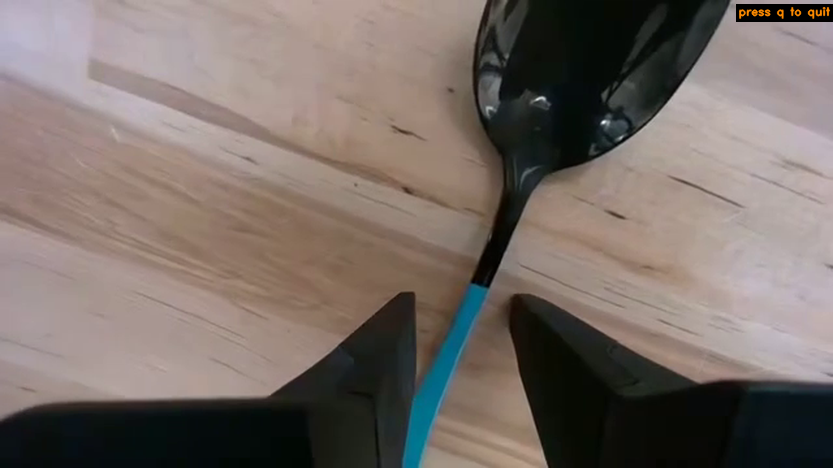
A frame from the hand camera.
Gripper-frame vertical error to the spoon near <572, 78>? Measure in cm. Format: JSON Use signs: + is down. {"down_cm": -5.6}
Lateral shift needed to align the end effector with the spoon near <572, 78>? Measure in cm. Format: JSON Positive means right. {"right_cm": 2.0}
